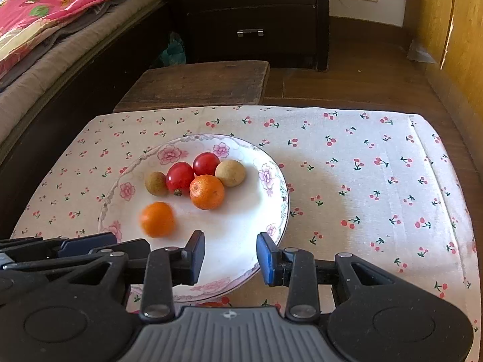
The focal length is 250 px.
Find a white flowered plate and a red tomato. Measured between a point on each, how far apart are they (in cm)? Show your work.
White flowered plate: pixel (254, 207), depth: about 23.9 cm
Red tomato: pixel (205, 163), depth: about 25.9 cm
Offset across the image: about 6.5 cm
Depth offset = 25.9 - 23.9 = 2.0 cm
Distance = sqrt(offset across the image^2 + depth offset^2) = sqrt(6.5^2 + 2.0^2) = 6.8 cm
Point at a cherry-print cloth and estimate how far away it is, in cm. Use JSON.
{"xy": [372, 183], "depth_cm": 23.7}
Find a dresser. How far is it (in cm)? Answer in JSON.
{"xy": [254, 2], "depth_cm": 67.8}
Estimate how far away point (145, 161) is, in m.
0.278
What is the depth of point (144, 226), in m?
0.224
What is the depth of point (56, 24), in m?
0.358
